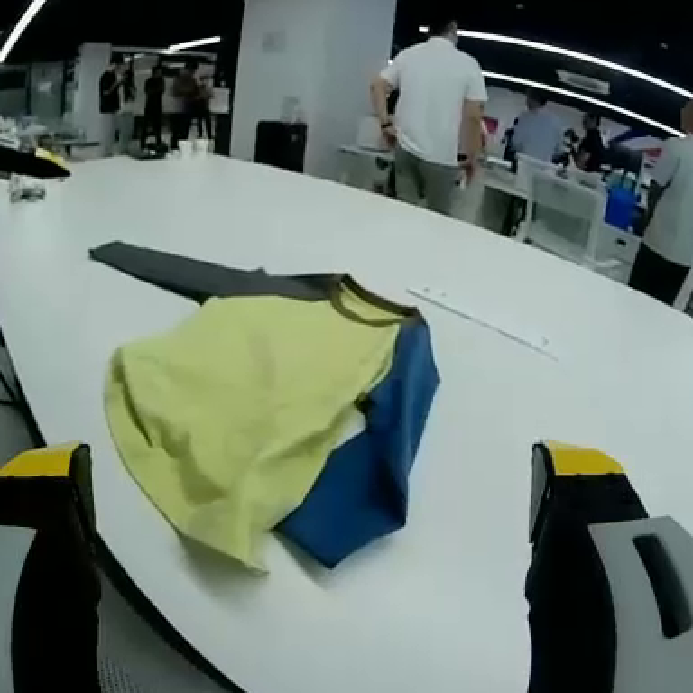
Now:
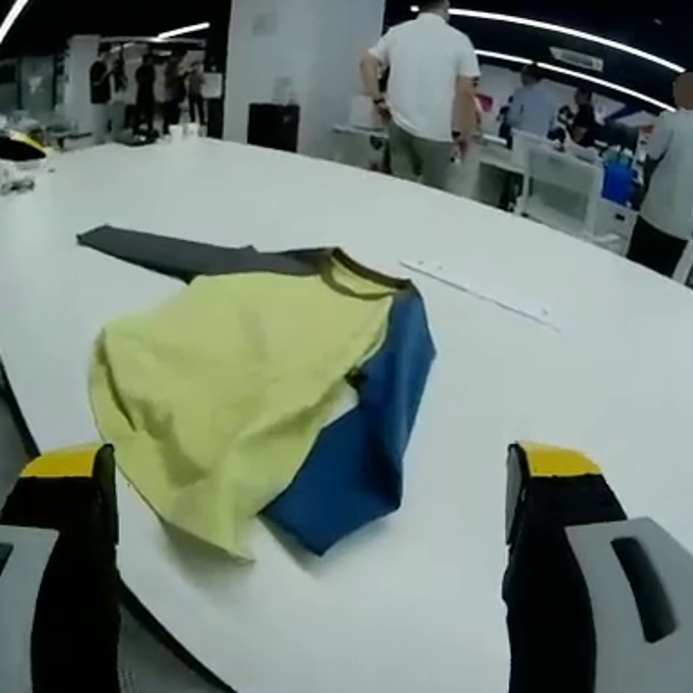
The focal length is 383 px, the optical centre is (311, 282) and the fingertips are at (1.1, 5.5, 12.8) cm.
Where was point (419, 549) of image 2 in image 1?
[426, 564]
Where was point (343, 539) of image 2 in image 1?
[352, 553]
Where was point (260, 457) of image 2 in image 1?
[274, 478]
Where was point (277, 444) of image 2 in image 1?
[288, 465]
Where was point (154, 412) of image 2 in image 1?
[171, 432]
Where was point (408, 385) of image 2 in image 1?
[413, 411]
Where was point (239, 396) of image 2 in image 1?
[250, 420]
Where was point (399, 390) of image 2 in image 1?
[405, 416]
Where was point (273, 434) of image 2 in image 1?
[286, 456]
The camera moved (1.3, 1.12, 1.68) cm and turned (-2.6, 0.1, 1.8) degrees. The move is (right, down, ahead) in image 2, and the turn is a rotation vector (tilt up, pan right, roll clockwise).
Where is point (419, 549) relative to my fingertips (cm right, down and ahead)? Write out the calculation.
In image 1: (426, 564)
Lens distortion: too large to triangulate
Depth ≈ 21.5 cm
Right of the camera ≈ 7.7 cm
Down from the camera ≈ 19.0 cm
From the fingertips = (right, down, depth) − fingertips = (7.7, 19.0, 21.5) − (1.1, 5.5, 12.8) = (6.6, 13.5, 8.7) cm
If I closed now, would that point be between the fingertips? no
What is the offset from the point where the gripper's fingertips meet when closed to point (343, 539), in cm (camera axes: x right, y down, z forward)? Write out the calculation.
In image 1: (352, 553)
Lens distortion: too large to triangulate
Depth ≈ 22.4 cm
Right of the camera ≈ 2.2 cm
Down from the camera ≈ 18.0 cm
From the fingertips = (right, down, depth) − fingertips = (2.2, 18.0, 22.4) − (1.1, 5.5, 12.8) = (1.1, 12.5, 9.6) cm
If I closed now, would that point be between the fingertips? no
